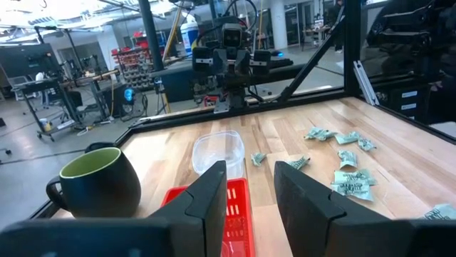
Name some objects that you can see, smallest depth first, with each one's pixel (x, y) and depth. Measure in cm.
1. wrapped candy: [441, 211]; 23.3 cm
2. wrapped candy: [360, 189]; 28.0 cm
3. black mug: [101, 182]; 30.6 cm
4. wrapped candy: [340, 176]; 30.6 cm
5. wrapped candy: [348, 158]; 33.1 cm
6. wrapped candy: [298, 164]; 34.2 cm
7. wrapped candy: [366, 145]; 35.0 cm
8. wrapped candy: [256, 158]; 37.4 cm
9. wrapped candy: [353, 136]; 37.6 cm
10. wrapped candy: [321, 134]; 40.4 cm
11. black rolling desk: [30, 87]; 297.2 cm

